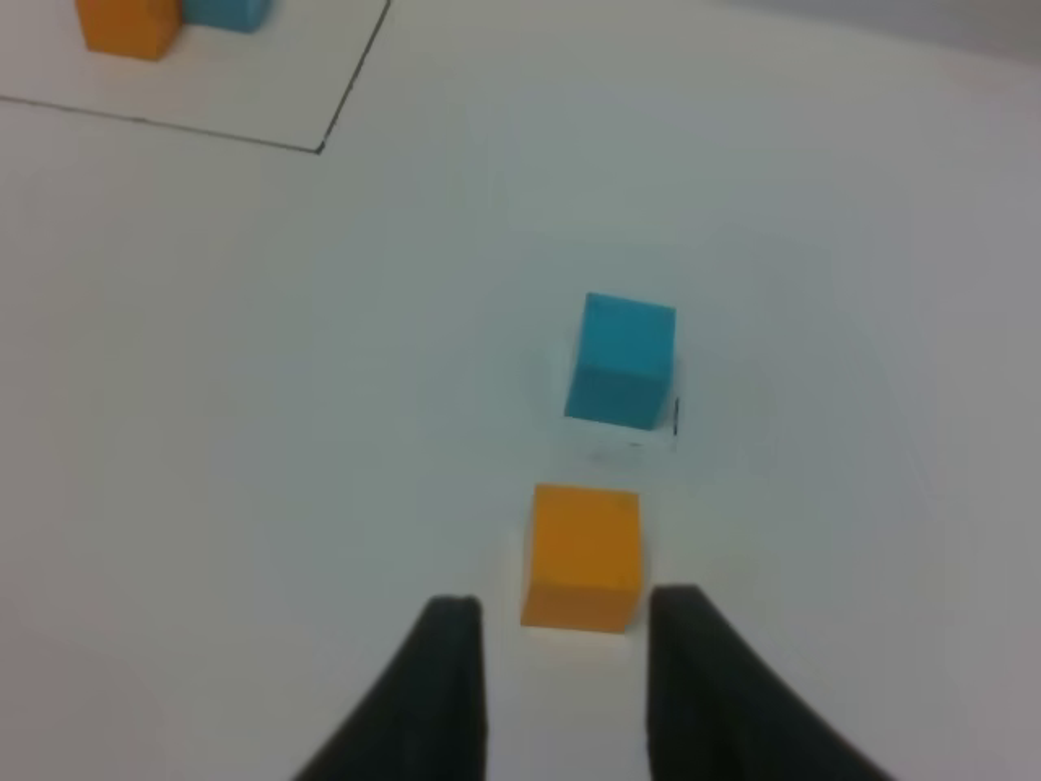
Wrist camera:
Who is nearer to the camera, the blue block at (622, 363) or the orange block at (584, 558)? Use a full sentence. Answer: Of the orange block at (584, 558) and the blue block at (622, 363), the one nearer the lens is the orange block.
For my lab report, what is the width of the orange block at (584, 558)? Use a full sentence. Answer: The width of the orange block at (584, 558) is 4.1 cm.
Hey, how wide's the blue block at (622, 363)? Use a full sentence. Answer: The estimated width of the blue block at (622, 363) is 4.1 cm.
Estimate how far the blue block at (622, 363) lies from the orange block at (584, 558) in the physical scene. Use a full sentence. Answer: The straight-line distance between the orange block at (584, 558) and the blue block at (622, 363) is 9.5 cm.
